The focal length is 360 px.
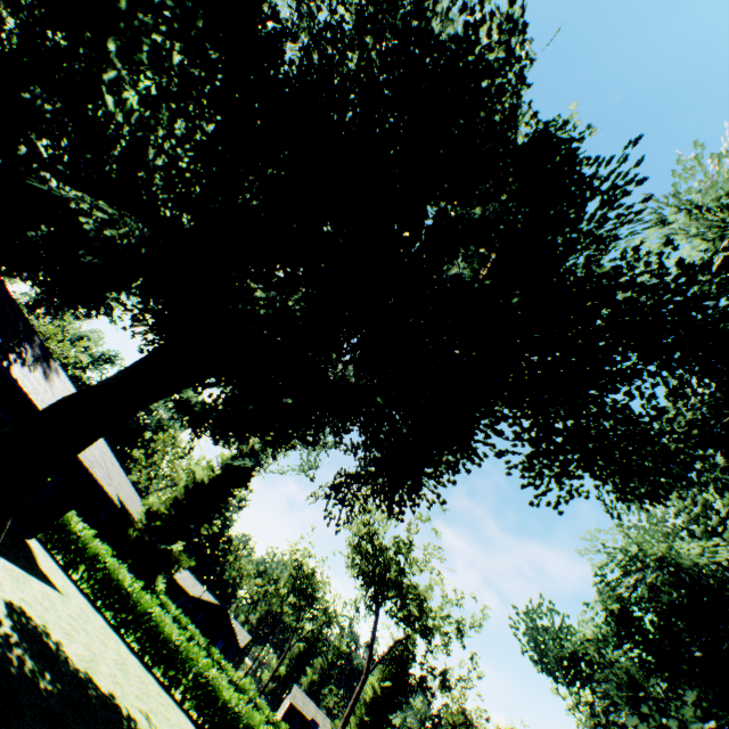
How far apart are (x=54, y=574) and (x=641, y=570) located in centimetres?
2779

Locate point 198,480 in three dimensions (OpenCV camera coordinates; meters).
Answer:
(-18.12, 12.64, 39.84)

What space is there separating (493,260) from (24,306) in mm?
38748

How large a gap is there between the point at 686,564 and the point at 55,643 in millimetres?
25228

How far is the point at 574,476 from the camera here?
42.1ft

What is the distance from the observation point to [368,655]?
3189 centimetres

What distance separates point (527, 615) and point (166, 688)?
68.8ft

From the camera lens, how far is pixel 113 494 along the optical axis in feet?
65.5

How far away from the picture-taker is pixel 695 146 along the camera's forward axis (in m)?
13.6

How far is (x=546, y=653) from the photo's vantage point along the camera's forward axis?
2102 centimetres

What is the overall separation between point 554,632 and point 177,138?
97.9 ft

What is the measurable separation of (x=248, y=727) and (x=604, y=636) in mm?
19674

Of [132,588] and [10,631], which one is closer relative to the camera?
[10,631]

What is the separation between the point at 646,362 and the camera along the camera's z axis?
12.3m

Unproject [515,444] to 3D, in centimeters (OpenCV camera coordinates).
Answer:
(591, 315, 1428)

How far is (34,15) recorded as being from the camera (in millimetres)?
8156

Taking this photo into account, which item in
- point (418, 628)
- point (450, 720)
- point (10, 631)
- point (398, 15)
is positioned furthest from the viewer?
point (450, 720)

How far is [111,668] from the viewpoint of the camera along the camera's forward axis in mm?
13133

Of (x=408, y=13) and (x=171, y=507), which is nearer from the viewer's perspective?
(x=408, y=13)

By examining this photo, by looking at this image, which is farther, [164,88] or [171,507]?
[171,507]

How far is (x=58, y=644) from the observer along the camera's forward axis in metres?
10.7

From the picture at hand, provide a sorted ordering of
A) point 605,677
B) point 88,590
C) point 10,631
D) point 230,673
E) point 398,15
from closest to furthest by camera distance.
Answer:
1. point 10,631
2. point 398,15
3. point 605,677
4. point 88,590
5. point 230,673

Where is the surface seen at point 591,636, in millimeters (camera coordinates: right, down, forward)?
(12810, 15314, 20547)
